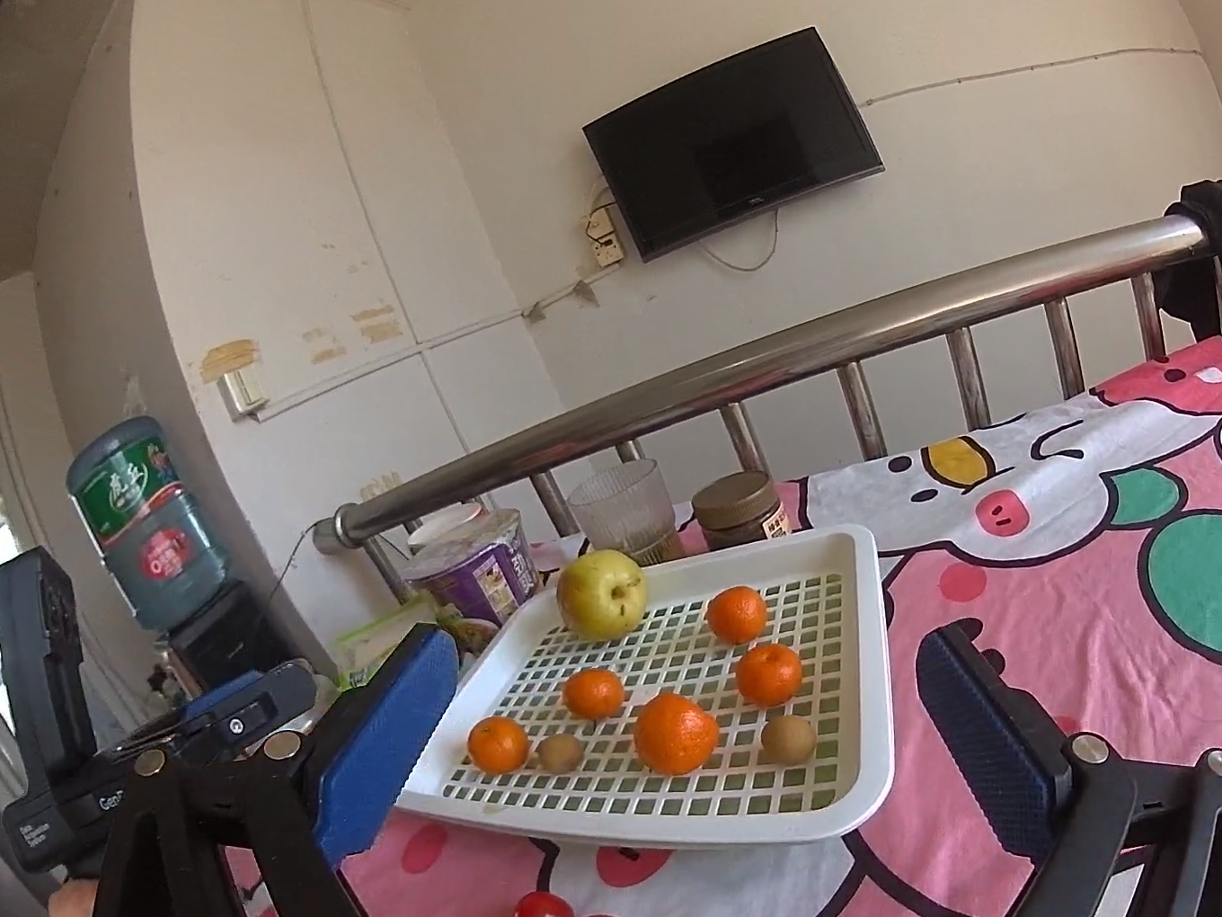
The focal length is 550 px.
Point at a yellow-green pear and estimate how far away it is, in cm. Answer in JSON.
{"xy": [601, 595], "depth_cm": 39.1}
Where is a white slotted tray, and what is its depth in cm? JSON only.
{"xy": [875, 679], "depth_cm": 24.4}
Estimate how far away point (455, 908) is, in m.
0.218
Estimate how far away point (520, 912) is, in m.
0.188
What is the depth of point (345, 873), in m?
0.251
